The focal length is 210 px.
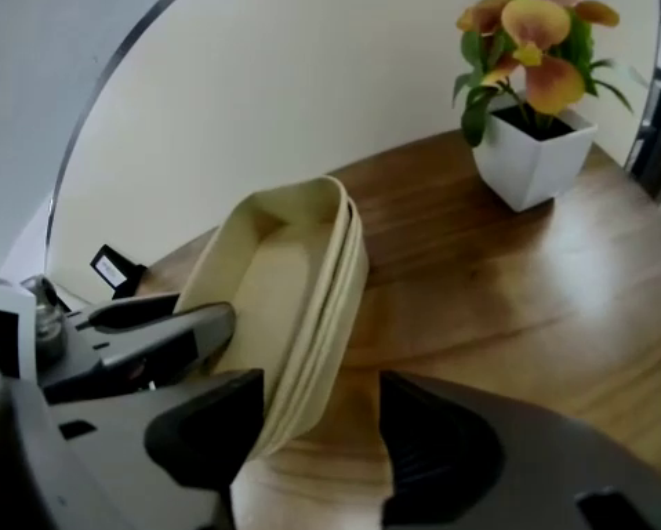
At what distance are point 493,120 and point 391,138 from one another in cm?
13.6

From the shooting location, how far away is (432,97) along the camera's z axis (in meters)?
0.17

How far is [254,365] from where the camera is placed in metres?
0.13

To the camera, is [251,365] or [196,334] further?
[251,365]

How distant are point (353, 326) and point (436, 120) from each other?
0.23 metres

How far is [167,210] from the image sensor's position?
0.28 metres

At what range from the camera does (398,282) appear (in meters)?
0.14

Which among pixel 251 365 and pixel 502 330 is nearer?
pixel 502 330

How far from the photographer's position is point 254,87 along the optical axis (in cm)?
16.3

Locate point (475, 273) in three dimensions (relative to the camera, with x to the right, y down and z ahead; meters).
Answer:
(0.094, 0.006, 0.121)

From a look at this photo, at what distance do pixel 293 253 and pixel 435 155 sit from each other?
17.7 cm

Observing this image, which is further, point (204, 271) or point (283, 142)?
point (283, 142)

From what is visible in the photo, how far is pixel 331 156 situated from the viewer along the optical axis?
0.763ft

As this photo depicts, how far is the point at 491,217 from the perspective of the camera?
13.4 centimetres

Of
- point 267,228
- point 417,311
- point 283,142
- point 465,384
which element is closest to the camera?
point 465,384

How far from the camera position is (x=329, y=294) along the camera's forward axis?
0.335 feet

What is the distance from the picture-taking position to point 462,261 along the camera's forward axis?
0.13 m

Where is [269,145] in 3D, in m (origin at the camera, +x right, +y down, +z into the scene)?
(-0.069, -0.139, 0.217)

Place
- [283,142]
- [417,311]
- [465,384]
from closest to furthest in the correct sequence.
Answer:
1. [465,384]
2. [417,311]
3. [283,142]

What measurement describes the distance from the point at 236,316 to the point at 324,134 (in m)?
0.21

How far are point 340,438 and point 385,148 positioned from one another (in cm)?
27.6

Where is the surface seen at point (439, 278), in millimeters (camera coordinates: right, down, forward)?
(73, 9, 130)

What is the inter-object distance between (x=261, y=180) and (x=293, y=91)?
116 mm
